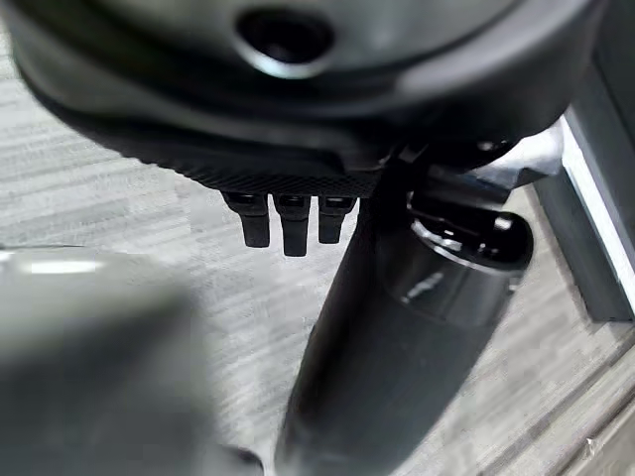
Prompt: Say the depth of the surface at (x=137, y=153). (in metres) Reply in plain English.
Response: The distance between the lens and the surface at (x=137, y=153) is 0.068 m.

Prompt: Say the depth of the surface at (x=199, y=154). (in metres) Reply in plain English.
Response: The distance between the lens and the surface at (x=199, y=154) is 0.067 m.

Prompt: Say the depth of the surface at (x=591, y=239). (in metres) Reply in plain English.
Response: The distance between the lens and the surface at (x=591, y=239) is 0.819 m.

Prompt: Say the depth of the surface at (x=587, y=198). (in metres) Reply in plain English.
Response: The distance between the lens and the surface at (x=587, y=198) is 0.784 m.

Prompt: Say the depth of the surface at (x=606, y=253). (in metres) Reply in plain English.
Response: The distance between the lens and the surface at (x=606, y=253) is 0.791 m.

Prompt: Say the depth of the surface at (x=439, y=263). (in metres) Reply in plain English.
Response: The distance between the lens and the surface at (x=439, y=263) is 0.061 m.

